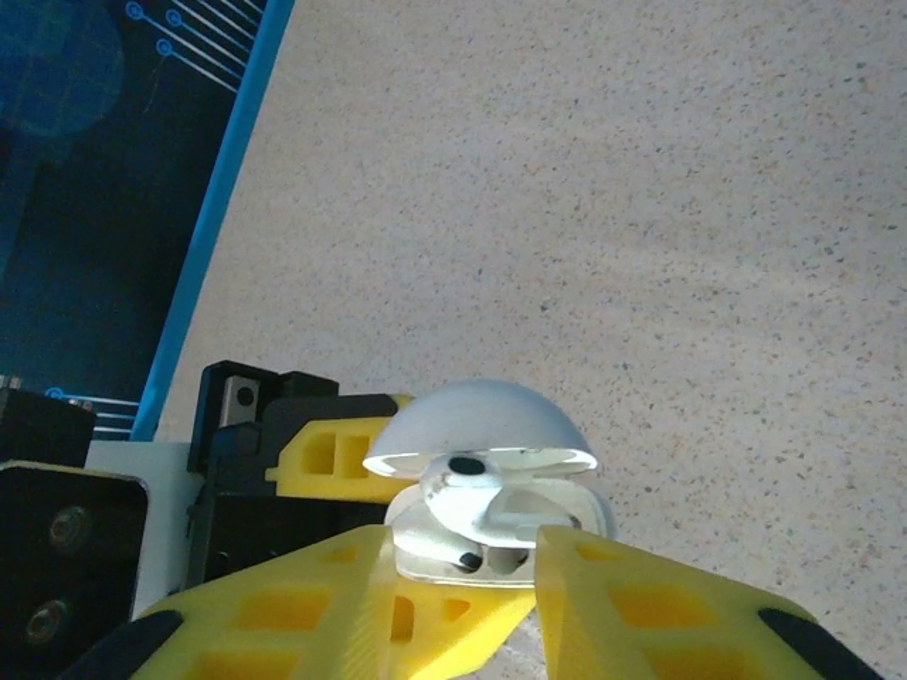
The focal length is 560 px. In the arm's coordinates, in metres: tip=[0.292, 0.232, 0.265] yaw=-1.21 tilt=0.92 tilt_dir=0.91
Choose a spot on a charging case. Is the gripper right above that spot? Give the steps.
Charging case: pixel (482, 422)
Where the gripper would land: (506, 546)
Gap right in the image ≈ 0.001 m
Gap up in the image ≈ 0.022 m
Image right, in the arm's axes = (cos(yaw), sin(yaw)) = (cos(-1.21), sin(-1.21)) = (0.353, -0.936)
Image up, in the arm's axes = (-sin(yaw), cos(yaw)) = (0.936, 0.353)
Move = gap right × image right + gap up × image up = 0.001 × (0.353, -0.936) + 0.022 × (0.936, 0.353) = (0.021, 0.007) m
Target = tip + move = (0.292, 0.232) + (0.021, 0.007) = (0.313, 0.239) m
Length of the move = √(0.021² + 0.007²) = 0.022 m
Lined up (within 0.02 m)? 0.022 ≥ 0.02, so no
